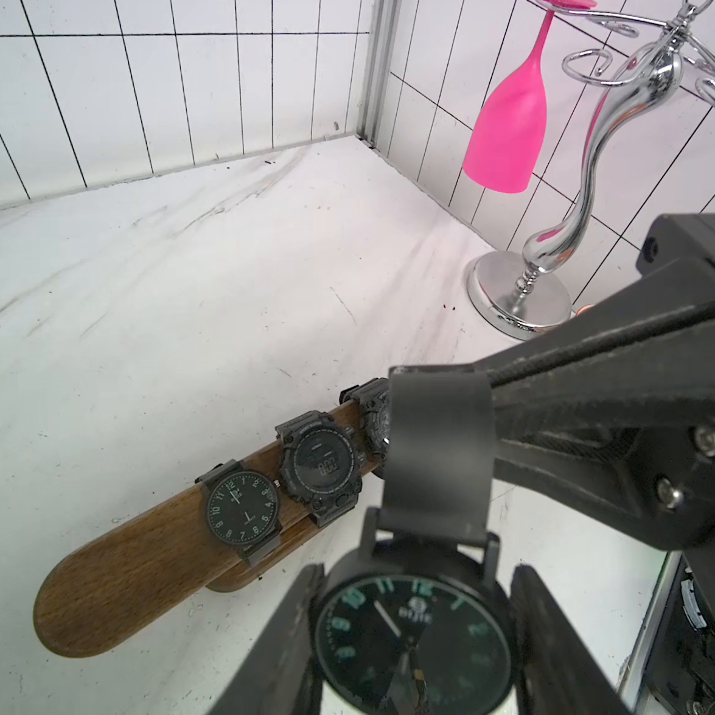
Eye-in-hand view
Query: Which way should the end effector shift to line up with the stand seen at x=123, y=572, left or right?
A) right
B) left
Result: B)
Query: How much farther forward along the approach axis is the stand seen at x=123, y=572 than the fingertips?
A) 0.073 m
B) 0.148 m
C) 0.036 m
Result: A)
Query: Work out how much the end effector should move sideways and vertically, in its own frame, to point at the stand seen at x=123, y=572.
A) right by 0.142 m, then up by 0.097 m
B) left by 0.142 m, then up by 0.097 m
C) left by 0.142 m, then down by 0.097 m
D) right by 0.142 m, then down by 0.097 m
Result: C)
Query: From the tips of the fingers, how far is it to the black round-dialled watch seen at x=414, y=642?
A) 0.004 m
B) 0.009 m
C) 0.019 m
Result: C)
